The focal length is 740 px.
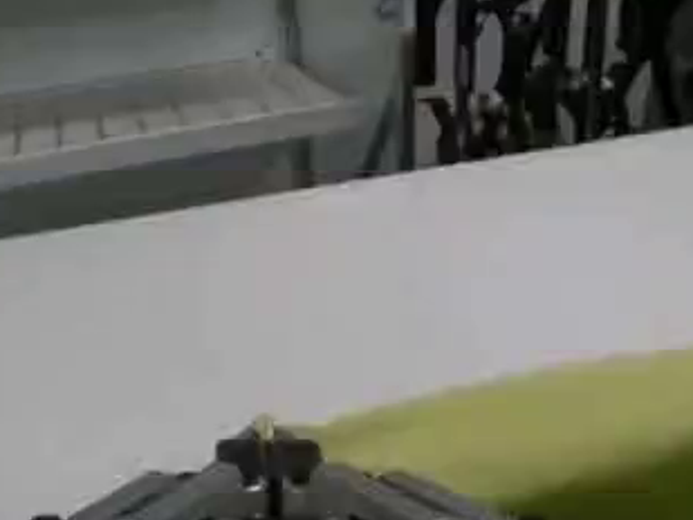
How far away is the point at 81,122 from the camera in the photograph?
105.0 centimetres

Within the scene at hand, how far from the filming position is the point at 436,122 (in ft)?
4.19

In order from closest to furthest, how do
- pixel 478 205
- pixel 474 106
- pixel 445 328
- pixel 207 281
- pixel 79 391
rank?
pixel 79 391
pixel 445 328
pixel 207 281
pixel 478 205
pixel 474 106

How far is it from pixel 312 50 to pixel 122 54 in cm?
34.0

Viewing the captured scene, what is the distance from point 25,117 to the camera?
1.07 metres

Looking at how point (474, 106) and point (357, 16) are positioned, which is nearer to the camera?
point (357, 16)

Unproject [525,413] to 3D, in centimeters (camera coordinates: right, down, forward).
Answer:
(7.3, 6.4, 32.2)

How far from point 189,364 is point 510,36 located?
2.957ft

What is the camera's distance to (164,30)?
4.121 feet

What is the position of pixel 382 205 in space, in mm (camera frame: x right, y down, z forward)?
(23, -39, 541)

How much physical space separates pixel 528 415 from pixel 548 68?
1.08 meters

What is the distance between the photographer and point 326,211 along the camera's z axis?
0.54 m

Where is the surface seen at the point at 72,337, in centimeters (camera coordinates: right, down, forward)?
(-14.9, 4.2, 38.5)

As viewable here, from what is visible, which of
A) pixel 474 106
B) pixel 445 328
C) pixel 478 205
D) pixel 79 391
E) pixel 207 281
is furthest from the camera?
pixel 474 106

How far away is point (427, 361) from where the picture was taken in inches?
14.20

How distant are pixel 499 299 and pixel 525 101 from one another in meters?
0.83

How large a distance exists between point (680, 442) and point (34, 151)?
0.85 meters

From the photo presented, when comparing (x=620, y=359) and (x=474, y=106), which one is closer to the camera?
(x=620, y=359)

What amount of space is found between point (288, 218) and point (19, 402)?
0.804 feet

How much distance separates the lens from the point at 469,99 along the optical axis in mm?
1216

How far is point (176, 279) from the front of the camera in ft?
1.46

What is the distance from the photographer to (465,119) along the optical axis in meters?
1.23

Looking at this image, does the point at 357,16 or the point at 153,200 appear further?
the point at 153,200
